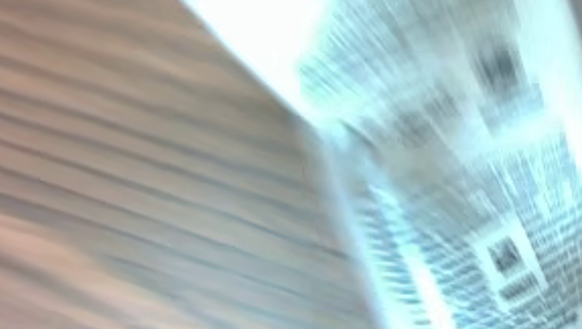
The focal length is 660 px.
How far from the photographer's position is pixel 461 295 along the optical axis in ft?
0.32

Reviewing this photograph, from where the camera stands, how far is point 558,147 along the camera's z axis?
3.59 inches

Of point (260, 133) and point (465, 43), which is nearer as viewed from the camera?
point (465, 43)

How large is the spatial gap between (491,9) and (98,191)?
3.82 inches

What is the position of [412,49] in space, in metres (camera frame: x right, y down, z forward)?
(0.018, -0.016, 0.093)

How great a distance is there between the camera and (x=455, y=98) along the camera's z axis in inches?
3.61

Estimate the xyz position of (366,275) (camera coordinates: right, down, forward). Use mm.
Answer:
(17, 24, 143)

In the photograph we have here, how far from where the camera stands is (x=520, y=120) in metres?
0.09

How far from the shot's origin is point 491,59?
0.296 feet

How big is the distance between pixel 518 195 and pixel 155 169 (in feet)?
0.27

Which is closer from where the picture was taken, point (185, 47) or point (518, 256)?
point (518, 256)

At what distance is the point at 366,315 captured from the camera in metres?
0.15

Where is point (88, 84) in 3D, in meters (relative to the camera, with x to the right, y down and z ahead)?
(-0.040, -0.016, 0.143)

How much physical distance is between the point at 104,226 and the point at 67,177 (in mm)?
13

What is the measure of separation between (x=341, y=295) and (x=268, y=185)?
2.9 cm

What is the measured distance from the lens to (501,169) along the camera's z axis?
0.09m

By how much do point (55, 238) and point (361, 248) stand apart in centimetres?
7.0

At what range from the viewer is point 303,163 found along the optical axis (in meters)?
0.14

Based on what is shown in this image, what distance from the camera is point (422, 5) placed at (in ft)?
0.30
